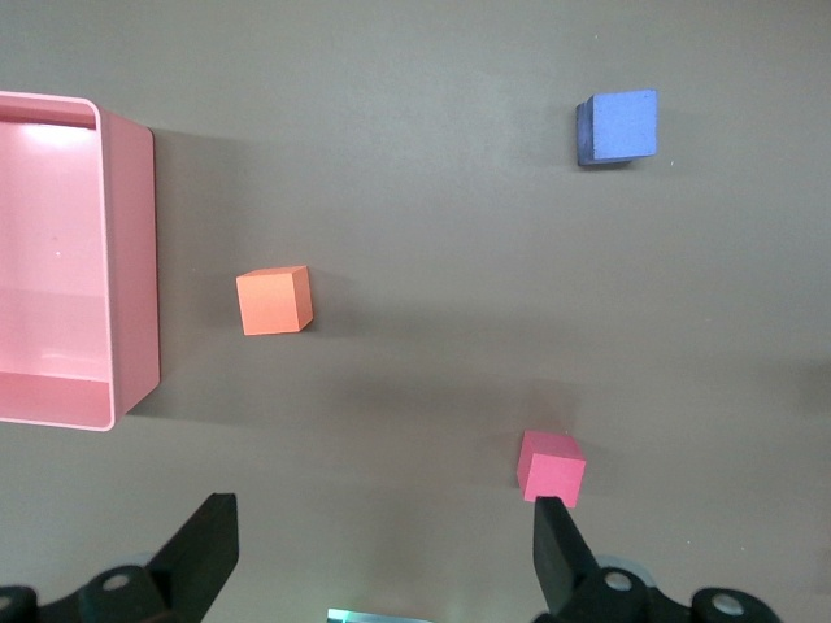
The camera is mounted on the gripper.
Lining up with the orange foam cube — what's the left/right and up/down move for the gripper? 13.9 cm left / 5.3 cm up
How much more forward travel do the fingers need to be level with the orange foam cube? 36.1 cm
